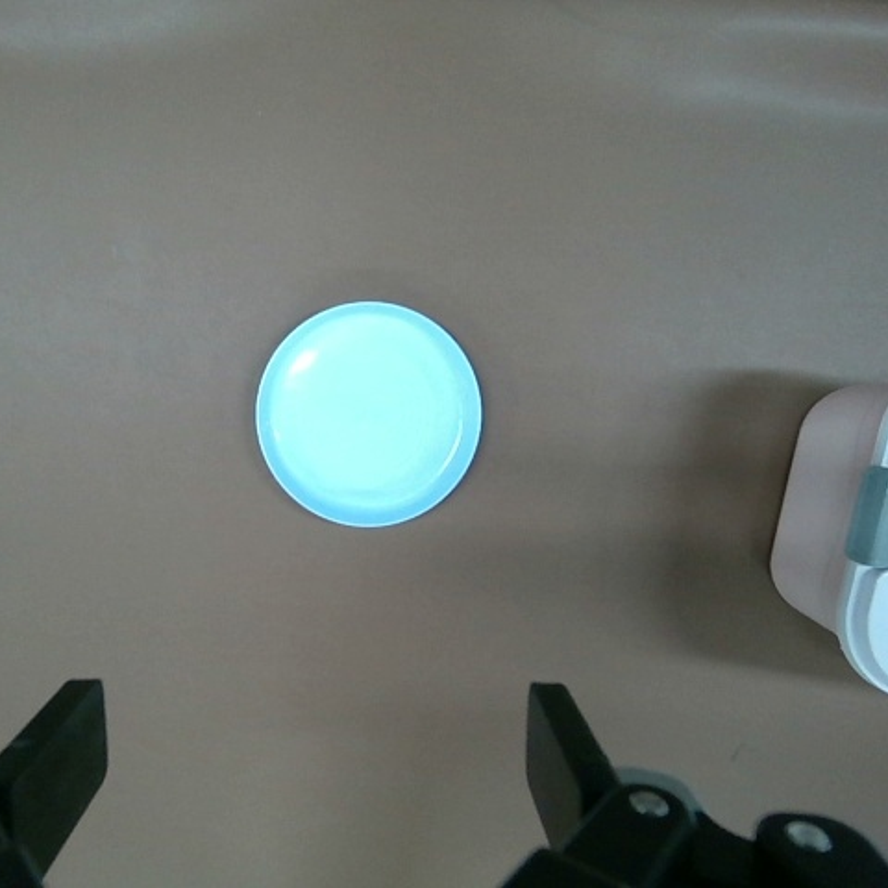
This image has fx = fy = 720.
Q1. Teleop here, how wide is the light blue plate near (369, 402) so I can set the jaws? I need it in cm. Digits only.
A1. 18.4

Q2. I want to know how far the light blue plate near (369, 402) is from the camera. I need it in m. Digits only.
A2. 0.605

